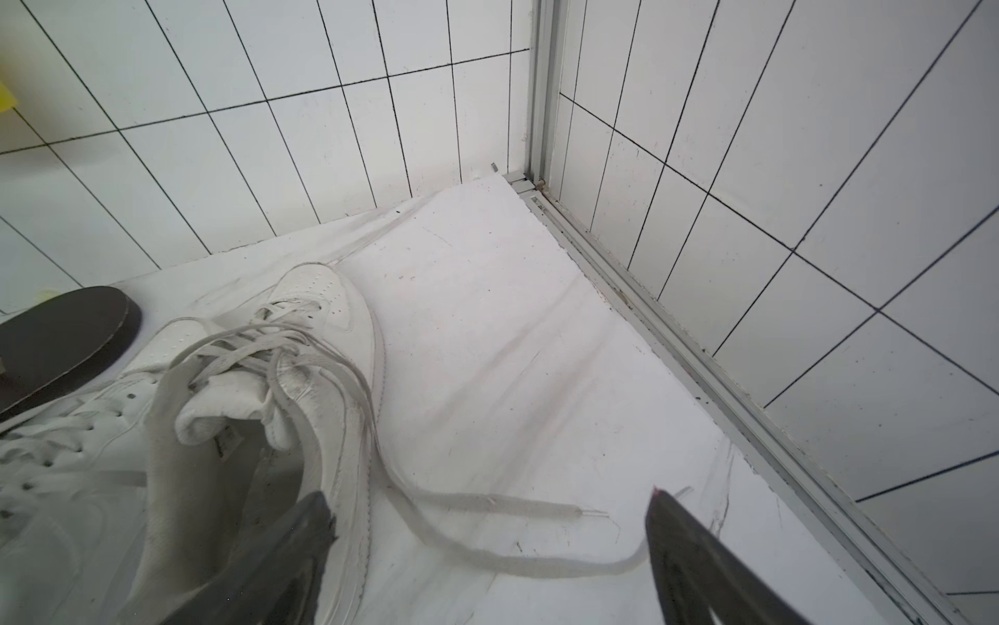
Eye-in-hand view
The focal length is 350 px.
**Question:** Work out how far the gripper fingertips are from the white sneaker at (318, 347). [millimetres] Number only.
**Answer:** 174

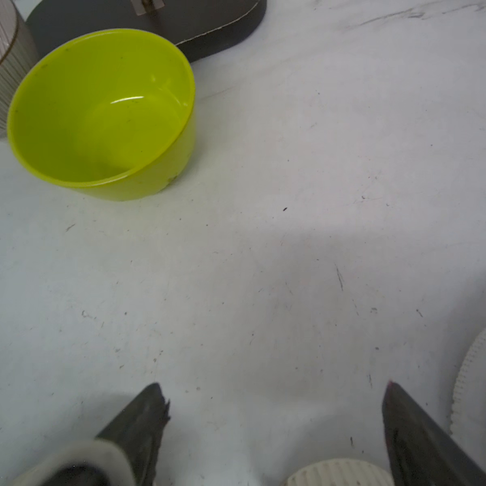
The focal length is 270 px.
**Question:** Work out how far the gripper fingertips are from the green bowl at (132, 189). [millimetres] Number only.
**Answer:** 140

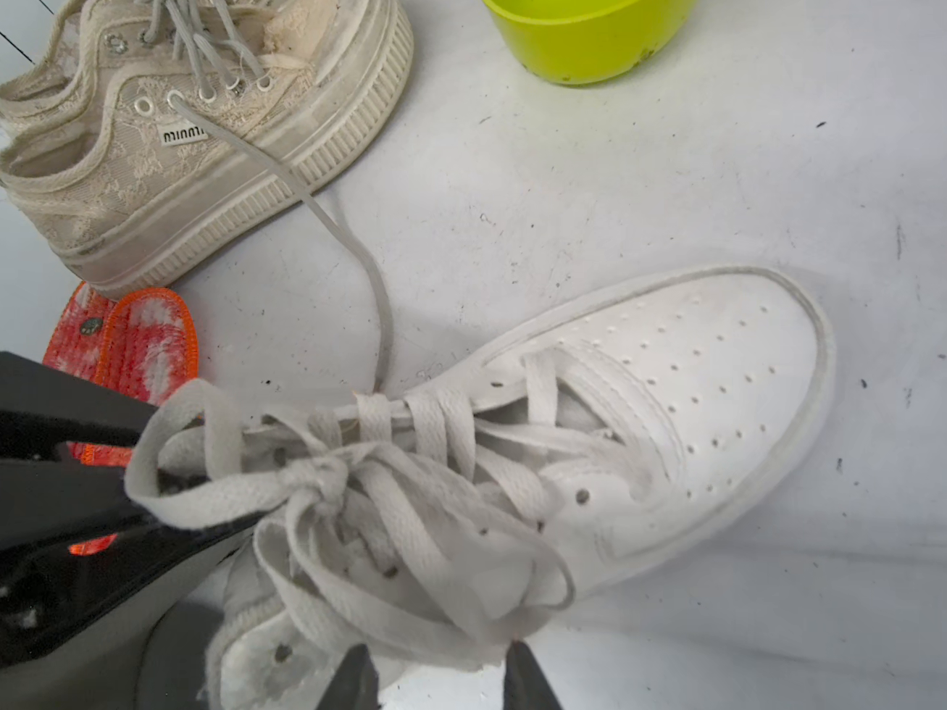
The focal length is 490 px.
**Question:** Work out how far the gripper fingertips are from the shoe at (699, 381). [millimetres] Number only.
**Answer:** 110

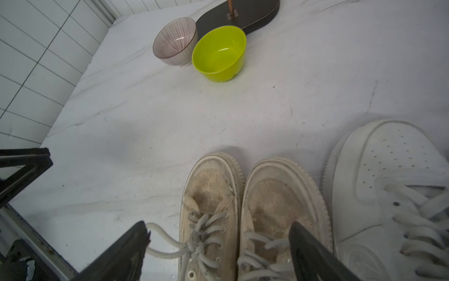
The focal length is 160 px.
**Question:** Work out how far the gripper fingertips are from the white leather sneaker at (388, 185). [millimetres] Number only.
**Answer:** 169

